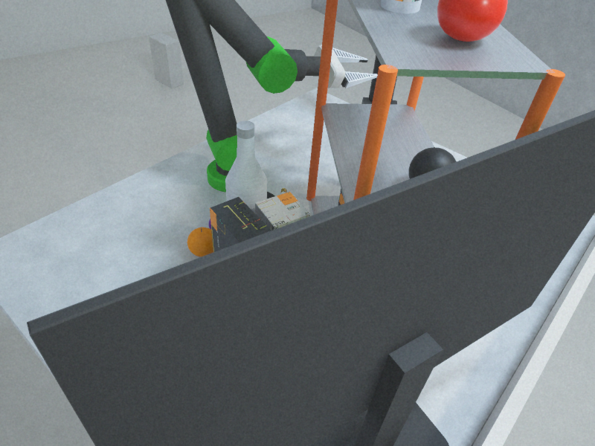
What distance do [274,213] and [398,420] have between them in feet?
1.19

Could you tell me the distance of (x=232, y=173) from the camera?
803mm

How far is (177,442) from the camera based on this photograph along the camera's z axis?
1.130 feet

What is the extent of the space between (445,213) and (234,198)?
0.52 meters

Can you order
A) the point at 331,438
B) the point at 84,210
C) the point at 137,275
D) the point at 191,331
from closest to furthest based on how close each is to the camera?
the point at 191,331 < the point at 331,438 < the point at 137,275 < the point at 84,210

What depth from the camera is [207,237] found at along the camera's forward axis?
904mm

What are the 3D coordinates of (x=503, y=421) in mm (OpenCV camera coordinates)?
(272, 263, 601)

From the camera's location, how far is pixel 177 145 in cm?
268.9

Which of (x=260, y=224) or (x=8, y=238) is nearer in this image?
(x=260, y=224)

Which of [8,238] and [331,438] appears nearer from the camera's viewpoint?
[331,438]

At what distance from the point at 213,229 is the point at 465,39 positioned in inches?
18.96

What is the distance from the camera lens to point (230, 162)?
104.1cm

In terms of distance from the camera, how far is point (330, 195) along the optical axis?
3.599 feet

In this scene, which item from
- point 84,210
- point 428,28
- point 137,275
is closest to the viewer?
point 428,28

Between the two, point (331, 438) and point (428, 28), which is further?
point (331, 438)

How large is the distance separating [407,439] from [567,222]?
1.270ft

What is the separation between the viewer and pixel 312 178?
104.3cm

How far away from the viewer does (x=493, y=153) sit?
336 millimetres

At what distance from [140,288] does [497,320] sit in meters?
0.56

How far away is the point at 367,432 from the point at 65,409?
1.31 metres

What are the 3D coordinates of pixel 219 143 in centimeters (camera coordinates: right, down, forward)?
(-17.3, -17.6, 101.1)

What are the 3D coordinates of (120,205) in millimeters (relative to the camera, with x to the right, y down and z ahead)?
(-404, -40, 1035)

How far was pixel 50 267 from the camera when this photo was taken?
889 millimetres
